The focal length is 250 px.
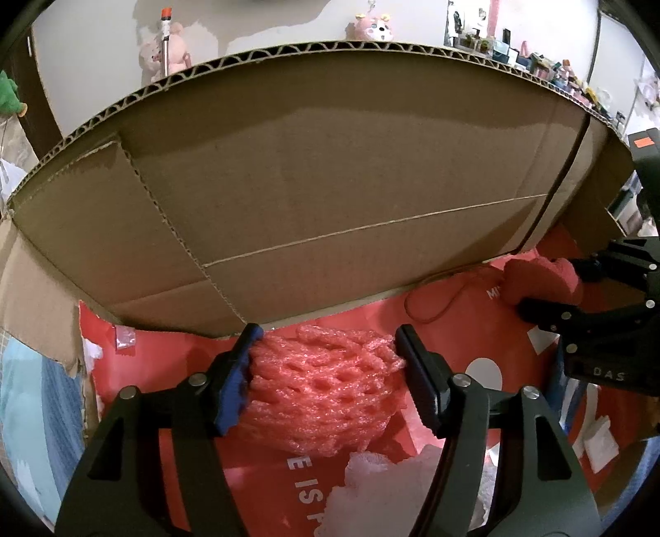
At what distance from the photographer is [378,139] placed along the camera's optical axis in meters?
0.07

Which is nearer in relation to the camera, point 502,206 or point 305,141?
point 305,141

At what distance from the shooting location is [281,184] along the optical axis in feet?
0.23

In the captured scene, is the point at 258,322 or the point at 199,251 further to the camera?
the point at 258,322

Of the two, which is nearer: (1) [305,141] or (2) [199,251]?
(1) [305,141]

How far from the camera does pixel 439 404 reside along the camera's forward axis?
0.209 feet

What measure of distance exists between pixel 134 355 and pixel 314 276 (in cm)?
10.4

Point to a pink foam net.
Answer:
(325, 388)

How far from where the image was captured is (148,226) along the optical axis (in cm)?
6.5

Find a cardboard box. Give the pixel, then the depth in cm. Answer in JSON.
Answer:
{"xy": [330, 186], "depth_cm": 7.7}

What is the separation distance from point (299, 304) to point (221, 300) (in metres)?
0.04

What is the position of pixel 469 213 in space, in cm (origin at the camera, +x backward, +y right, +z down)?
(-11.1, 7.0, -2.5)

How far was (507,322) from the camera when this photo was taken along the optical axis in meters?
0.14

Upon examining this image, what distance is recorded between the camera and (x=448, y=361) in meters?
0.13

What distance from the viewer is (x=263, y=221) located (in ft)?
0.27

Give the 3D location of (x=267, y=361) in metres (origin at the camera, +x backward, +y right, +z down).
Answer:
(-0.085, -0.022, 0.035)

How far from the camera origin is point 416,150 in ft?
0.24

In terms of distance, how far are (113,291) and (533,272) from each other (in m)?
0.24

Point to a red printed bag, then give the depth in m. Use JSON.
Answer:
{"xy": [449, 326], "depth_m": 0.143}

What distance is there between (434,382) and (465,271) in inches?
4.60
